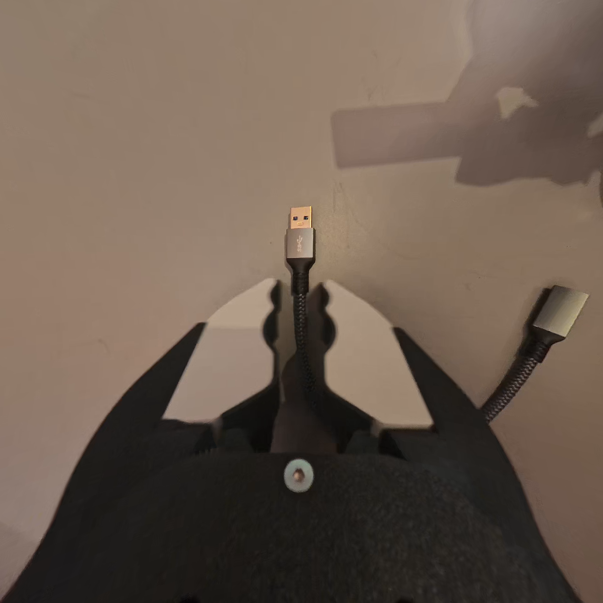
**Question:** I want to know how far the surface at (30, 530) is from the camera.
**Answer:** 5 inches

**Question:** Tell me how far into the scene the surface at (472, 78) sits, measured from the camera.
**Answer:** 6 inches

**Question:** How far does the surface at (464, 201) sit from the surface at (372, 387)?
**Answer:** 6 inches

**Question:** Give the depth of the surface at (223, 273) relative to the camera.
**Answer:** 6 inches

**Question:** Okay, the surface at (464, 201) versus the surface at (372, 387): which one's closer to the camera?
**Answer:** the surface at (372, 387)

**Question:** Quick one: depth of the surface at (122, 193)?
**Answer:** 6 inches

